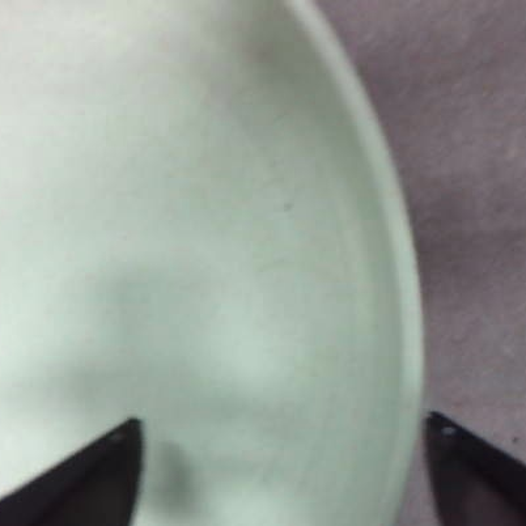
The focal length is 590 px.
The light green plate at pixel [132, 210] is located 3 in from the end effector's fingertips.
